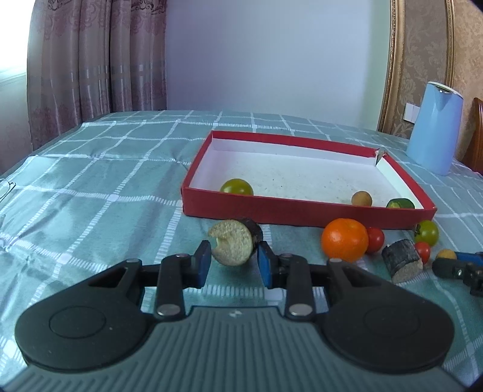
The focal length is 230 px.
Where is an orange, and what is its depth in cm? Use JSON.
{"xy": [344, 238], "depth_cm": 16.7}
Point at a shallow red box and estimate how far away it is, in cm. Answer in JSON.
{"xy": [304, 181], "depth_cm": 29.4}
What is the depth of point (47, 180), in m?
0.257
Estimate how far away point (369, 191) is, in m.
0.287
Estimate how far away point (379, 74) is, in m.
0.836
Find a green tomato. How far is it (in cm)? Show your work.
Location: (235, 185)
Edge pixels: (223, 185), (251, 187)
Size in pixels = sqrt((251 - 223)**2 + (187 - 185)**2) = 28 px
Real size ~ 2.8 cm
Depth = focal length * real size / size in pixels = 230 * 2.8 / 28 = 23.0 cm
